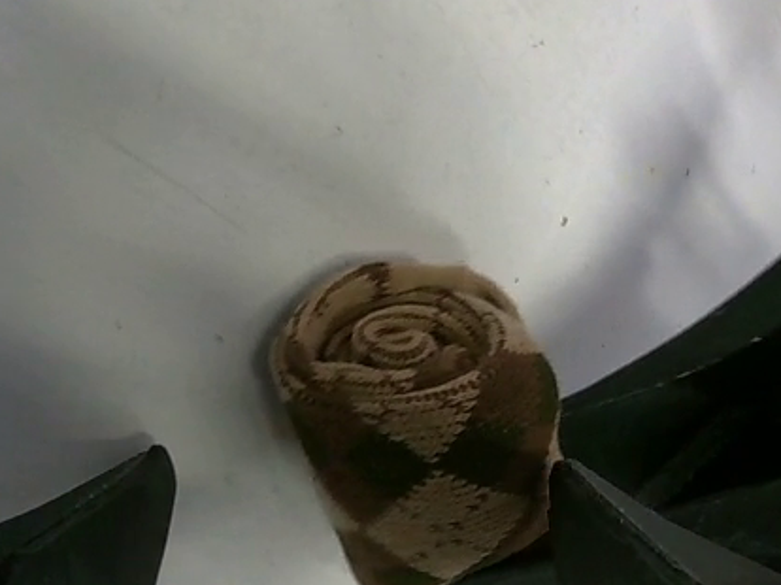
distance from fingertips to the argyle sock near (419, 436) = 15 mm
